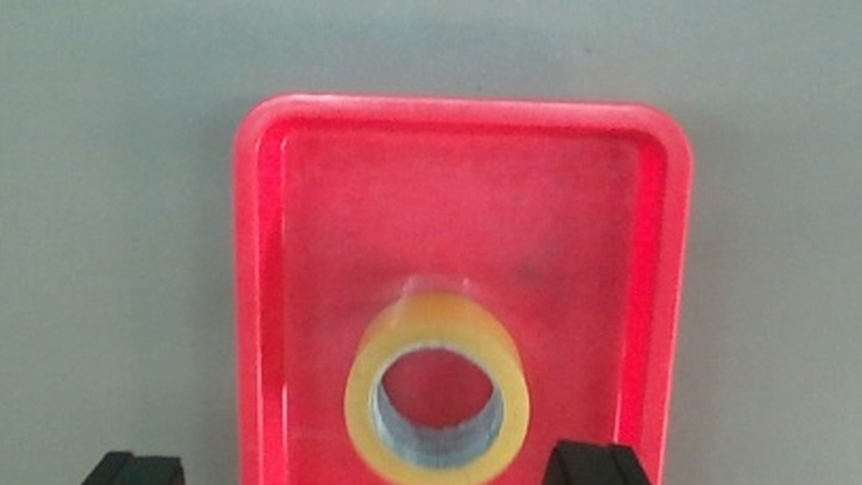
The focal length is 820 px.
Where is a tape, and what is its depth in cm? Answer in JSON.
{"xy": [449, 460], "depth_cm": 49.8}
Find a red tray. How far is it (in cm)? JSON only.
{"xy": [534, 207], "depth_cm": 50.4}
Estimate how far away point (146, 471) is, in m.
0.187
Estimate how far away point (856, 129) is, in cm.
48.8
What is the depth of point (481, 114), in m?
0.470
